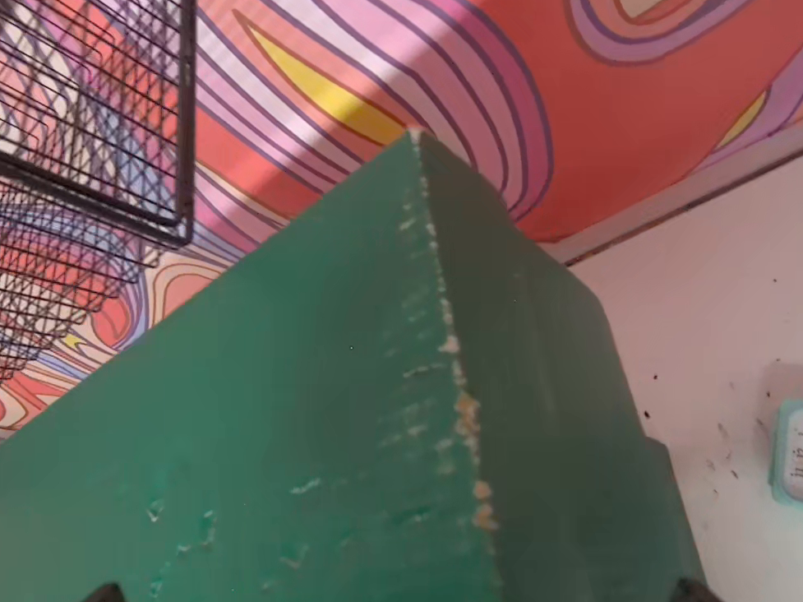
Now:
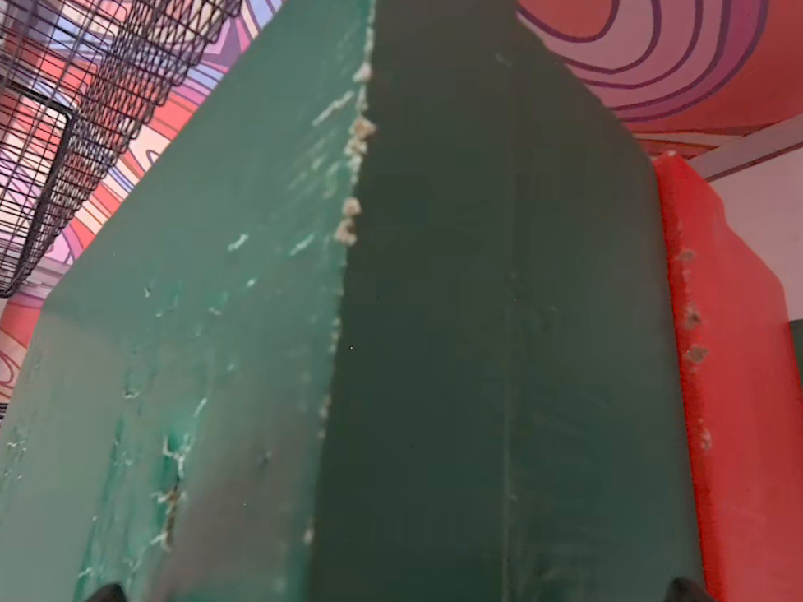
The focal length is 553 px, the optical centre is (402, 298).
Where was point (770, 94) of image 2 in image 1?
[569, 214]
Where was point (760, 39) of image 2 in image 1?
[554, 179]
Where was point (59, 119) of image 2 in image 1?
out of view
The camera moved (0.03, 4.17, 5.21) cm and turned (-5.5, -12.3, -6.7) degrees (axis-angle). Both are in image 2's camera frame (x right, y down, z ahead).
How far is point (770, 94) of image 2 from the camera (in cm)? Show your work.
Same point in image 1: (569, 214)
Lens distortion: small, but non-square pixels can throw off triangulation
Estimated depth ≈ 38.3 cm
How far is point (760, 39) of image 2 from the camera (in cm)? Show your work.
Same point in image 1: (554, 179)
Lens distortion: small, but non-square pixels can throw off triangulation
Estimated depth ≈ 34.8 cm
